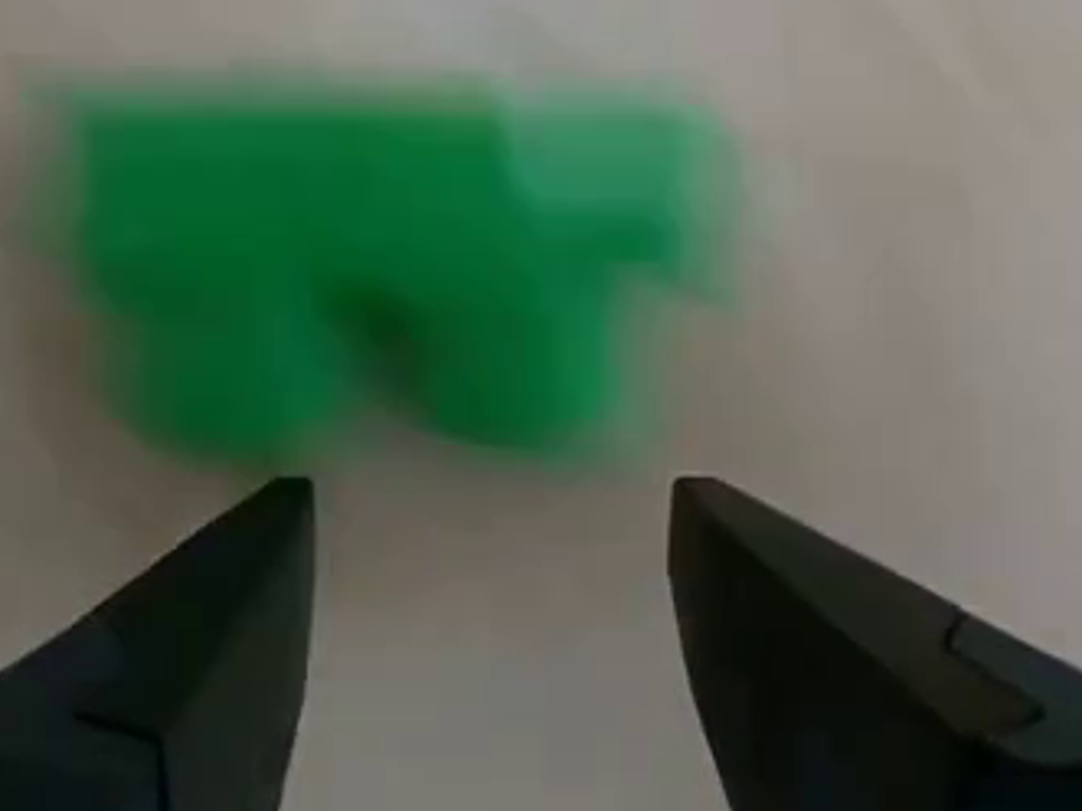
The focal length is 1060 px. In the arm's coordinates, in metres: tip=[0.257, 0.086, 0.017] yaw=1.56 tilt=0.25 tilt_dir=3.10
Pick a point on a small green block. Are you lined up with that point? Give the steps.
Small green block: pixel (380, 266)
Spot straight below the gripper: (474, 459)
Offset right in the picture ≈ -0.012 m
Offset up in the picture ≈ 0.026 m
Picture right, in the arm's axes = (cos(yaw), sin(yaw)) = (cos(1.56), sin(1.56)) = (0.011, 1.000)
Picture up, in the arm's axes = (-sin(yaw), cos(yaw)) = (-1.000, 0.011)
Move = offset right * picture right + offset up * picture up = -0.012 * (0.011, 1.000) + 0.026 * (-1.000, 0.011) = (-0.026, -0.012) m
Goal = tip + move = (0.257, 0.086) + (-0.026, -0.012) = (0.231, 0.074) m
Distance to move = sqrt((-0.026)^2 + (-0.012)^2) = 0.029 m
Lined up (within 0.02 m)? 0.029 >= 0.02, so no
